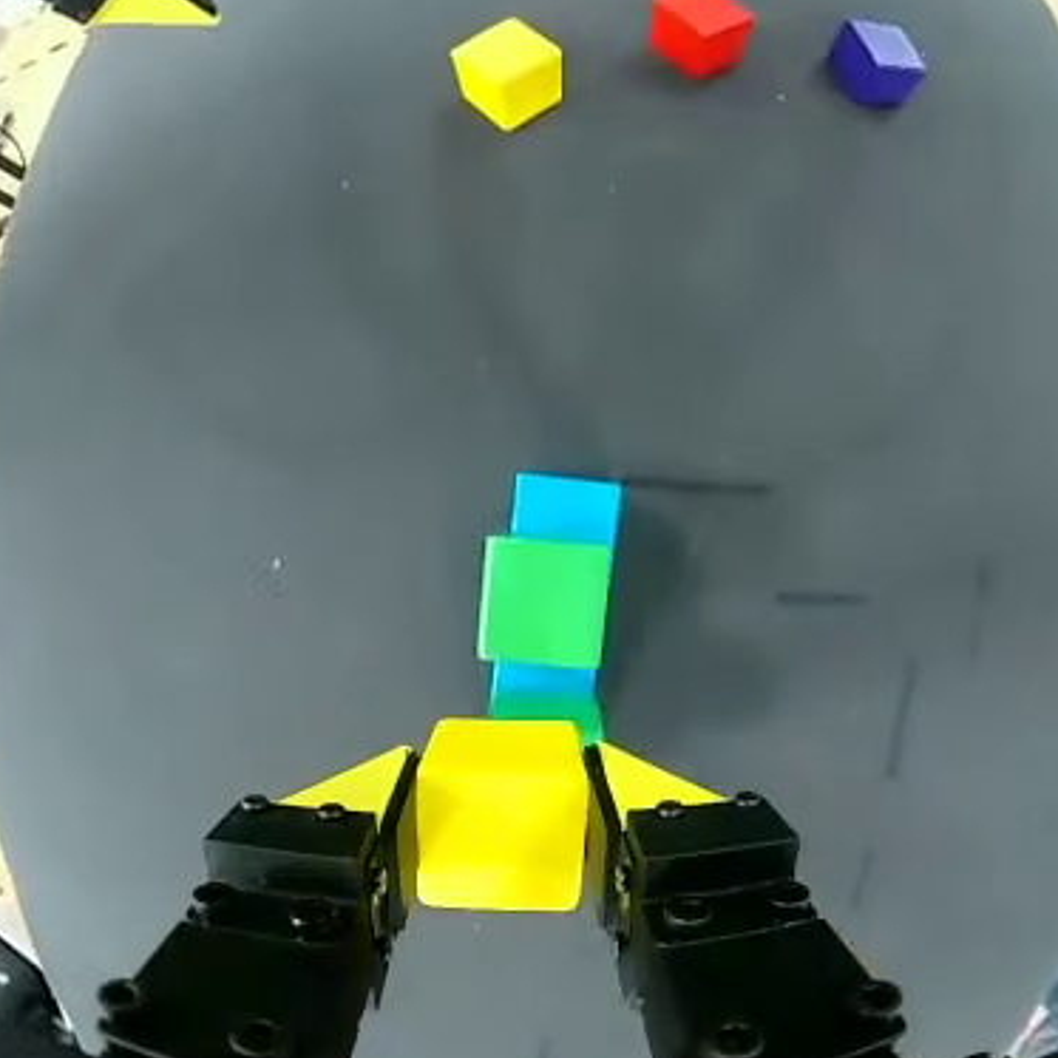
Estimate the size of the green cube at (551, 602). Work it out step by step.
Real size ≈ 2.9 cm
Edge pixels: (484, 596), (605, 608)
Size in pixels = √((605 − 484)² + (608 − 596)²) = 122 px
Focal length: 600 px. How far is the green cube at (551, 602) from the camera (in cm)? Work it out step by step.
Distance from the camera = focal length × real size / size in pixels = 600 × 2.9 / 122 = 14.3 cm
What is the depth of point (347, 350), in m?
0.203
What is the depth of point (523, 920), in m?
0.203
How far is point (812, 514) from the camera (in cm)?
19.2
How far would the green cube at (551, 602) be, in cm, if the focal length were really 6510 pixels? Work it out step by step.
Distance from the camera = focal length × real size / size in pixels = 6510 × 2.9 / 122 = 154.7 cm
